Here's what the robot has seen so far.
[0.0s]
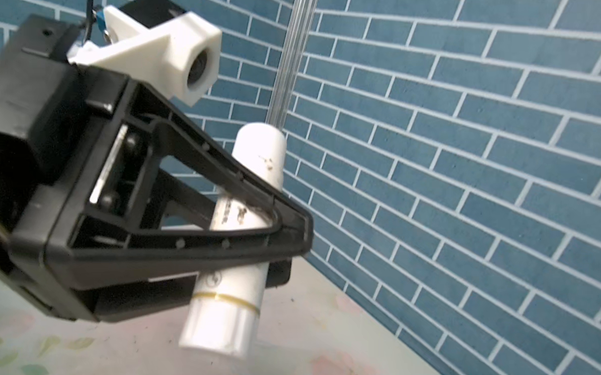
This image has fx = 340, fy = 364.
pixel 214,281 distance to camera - 0.111 meters
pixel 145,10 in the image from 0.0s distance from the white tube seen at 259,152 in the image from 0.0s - 0.094 meters
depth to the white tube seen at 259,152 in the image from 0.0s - 0.142 meters
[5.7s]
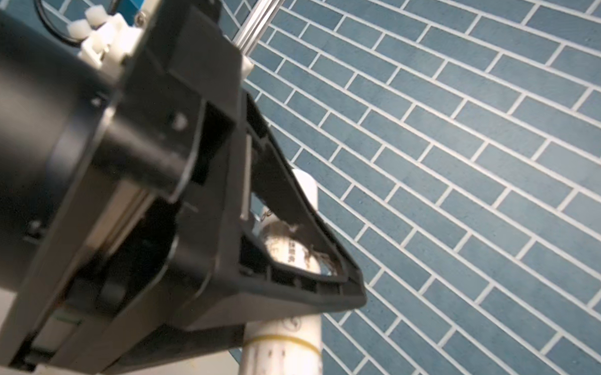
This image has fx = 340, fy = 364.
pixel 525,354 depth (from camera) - 0.514 meters
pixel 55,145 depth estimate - 0.060 meters
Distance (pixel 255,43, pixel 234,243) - 0.791 meters
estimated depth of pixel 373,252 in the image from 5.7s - 0.608 meters
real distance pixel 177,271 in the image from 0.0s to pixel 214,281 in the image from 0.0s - 0.015 meters
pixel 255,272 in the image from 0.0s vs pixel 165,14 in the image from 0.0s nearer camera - pixel 255,272 in the image from 0.0s
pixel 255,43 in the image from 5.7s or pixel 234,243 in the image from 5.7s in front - pixel 234,243 in the image from 5.7s
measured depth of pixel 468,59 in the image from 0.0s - 0.562 meters
